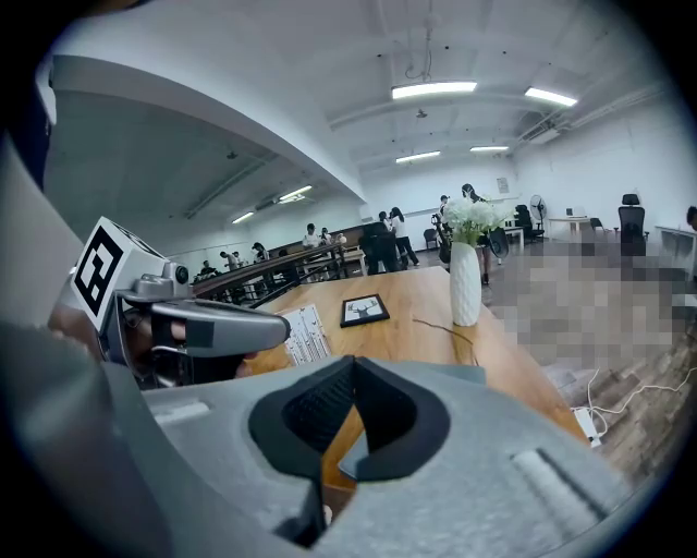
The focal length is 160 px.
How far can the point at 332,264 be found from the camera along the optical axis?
2.676 metres

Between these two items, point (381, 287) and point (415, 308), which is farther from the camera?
point (381, 287)

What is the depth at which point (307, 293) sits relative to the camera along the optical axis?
0.946 m

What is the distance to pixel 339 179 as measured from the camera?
2932mm

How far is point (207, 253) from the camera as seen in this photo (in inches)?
176.51

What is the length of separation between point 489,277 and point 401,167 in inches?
171.22

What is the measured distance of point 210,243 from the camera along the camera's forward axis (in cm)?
463.8

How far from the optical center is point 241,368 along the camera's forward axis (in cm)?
12.4

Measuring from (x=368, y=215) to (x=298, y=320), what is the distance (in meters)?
5.447

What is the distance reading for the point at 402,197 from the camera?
4956mm

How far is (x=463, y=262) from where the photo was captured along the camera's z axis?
32.0cm

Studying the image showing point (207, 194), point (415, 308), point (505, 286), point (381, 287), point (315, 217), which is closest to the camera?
point (415, 308)

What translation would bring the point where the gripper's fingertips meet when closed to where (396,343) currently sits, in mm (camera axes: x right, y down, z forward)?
(111, 110, 261)

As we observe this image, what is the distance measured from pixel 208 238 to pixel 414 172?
23.980 feet

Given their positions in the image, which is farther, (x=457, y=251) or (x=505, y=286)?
(x=505, y=286)

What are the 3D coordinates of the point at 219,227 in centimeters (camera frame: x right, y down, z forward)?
(-490.2, -176.1, 494.0)

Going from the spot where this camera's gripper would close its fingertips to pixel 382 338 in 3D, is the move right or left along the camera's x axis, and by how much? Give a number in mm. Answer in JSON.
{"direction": "right", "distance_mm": 83}

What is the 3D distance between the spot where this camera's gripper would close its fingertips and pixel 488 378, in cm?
27.9

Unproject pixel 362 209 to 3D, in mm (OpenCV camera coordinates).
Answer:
(306, -2199, 5301)

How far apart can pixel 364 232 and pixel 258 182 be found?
4.044 m

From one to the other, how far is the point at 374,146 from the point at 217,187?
14.736 ft

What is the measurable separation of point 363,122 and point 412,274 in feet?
12.476

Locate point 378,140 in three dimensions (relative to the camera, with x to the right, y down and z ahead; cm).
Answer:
(66.1, -352.1, 355.2)

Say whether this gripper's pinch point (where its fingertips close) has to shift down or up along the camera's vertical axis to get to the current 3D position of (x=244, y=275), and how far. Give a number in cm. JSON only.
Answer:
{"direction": "up", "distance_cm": 5.3}

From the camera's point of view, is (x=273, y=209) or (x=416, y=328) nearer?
(x=416, y=328)

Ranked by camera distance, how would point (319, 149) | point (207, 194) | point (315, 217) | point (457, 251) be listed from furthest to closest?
1. point (315, 217)
2. point (207, 194)
3. point (319, 149)
4. point (457, 251)

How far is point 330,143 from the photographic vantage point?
2.710 metres
